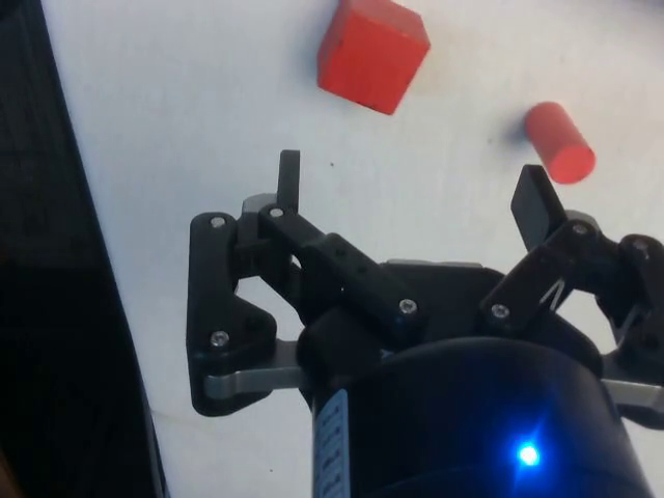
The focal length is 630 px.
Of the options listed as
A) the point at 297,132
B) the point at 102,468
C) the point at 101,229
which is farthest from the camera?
the point at 102,468

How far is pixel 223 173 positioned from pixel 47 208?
3.629 ft

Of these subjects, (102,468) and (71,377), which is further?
(71,377)

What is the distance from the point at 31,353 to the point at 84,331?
4.71 inches

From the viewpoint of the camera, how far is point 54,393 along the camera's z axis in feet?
4.54

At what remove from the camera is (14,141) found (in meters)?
1.31

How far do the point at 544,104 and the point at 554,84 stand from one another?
0.046 feet

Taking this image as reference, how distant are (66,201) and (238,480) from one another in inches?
35.75

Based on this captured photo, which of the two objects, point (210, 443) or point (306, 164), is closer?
point (306, 164)

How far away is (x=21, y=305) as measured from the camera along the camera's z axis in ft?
4.92

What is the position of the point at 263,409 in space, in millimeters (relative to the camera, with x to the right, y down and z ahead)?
(-73, 153, 649)

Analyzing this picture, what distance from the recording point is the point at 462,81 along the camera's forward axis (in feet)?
1.38

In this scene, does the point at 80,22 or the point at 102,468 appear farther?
the point at 102,468

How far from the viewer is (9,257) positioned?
4.933ft

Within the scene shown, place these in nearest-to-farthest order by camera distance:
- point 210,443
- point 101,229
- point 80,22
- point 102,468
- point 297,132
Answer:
point 80,22
point 297,132
point 101,229
point 210,443
point 102,468

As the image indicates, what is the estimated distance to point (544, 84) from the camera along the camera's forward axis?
0.42 m

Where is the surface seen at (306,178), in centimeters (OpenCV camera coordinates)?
(-2.0, -6.0, 46.8)

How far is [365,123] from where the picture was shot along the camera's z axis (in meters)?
0.44

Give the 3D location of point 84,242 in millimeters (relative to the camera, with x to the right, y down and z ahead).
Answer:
(-580, -42, 1477)

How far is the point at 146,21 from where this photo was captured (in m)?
0.39

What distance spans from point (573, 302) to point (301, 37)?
32.7 centimetres

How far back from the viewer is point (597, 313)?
56.3 cm

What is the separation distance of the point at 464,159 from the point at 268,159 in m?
0.14
